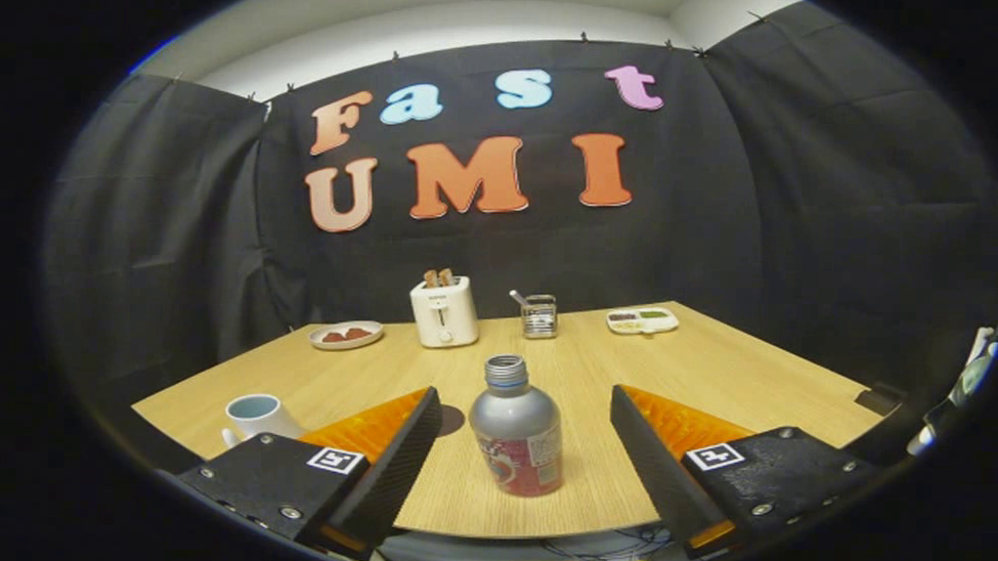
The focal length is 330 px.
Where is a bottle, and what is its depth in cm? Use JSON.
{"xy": [517, 427], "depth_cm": 21.6}
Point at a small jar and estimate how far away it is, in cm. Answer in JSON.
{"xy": [538, 314], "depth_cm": 71.4}
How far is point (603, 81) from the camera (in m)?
0.87
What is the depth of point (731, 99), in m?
0.81
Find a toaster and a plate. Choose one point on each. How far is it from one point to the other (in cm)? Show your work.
Toaster: pixel (445, 311), depth ~ 69.1 cm
Plate: pixel (347, 335), depth ~ 76.9 cm
Offset in the image plane ~ 30.7 cm
Depth offset = 76.9 - 69.1 = 7.8 cm
Total distance = sqrt(offset in the image plane**2 + depth offset**2) = sqrt(30.7**2 + 7.8**2) = 31.7 cm
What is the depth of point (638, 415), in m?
0.11
